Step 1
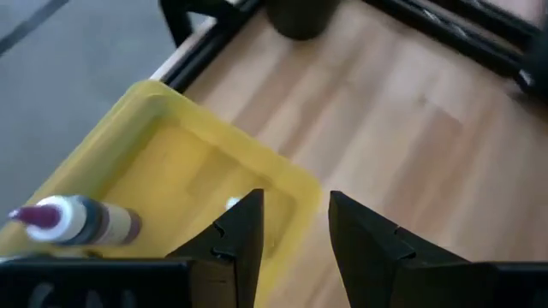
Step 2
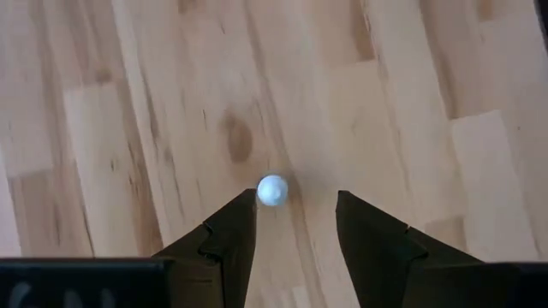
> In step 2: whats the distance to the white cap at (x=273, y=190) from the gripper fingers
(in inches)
1.5 in
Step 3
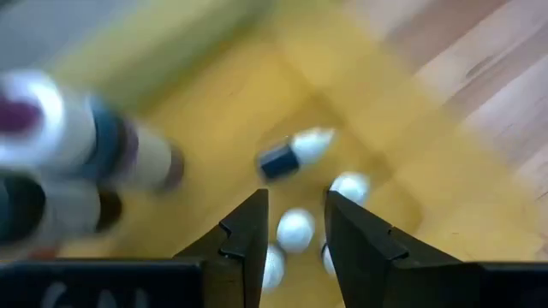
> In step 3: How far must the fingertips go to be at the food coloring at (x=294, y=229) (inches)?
2.2 in
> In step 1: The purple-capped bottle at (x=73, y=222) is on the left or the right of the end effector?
left
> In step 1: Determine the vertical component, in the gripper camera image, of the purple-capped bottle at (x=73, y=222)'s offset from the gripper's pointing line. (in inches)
1.7 in down
